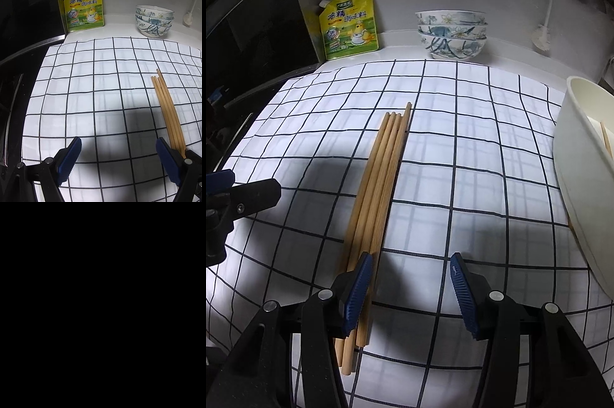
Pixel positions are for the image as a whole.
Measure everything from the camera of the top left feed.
which is deeper the spot at x=34, y=118 or the spot at x=136, y=190
A. the spot at x=34, y=118
B. the spot at x=136, y=190
Answer: A. the spot at x=34, y=118
Find the distance between the spot at x=68, y=156 and the spot at x=122, y=72.
A. 97 millimetres
B. 52 millimetres
C. 28 millimetres
D. 183 millimetres
Answer: D. 183 millimetres
If I'm looking through this camera, how far away is the spot at x=68, y=156?
A. 84 millimetres
B. 56 millimetres
C. 25 millimetres
D. 37 millimetres
Answer: A. 84 millimetres
Now determine: the spot at x=122, y=72 or the spot at x=122, y=45, which is farther from the camera?
A. the spot at x=122, y=45
B. the spot at x=122, y=72
Answer: A. the spot at x=122, y=45
Judge whether the spot at x=52, y=135 lies more than 400 millimetres away from the camera.
A. Yes
B. No
Answer: B. No
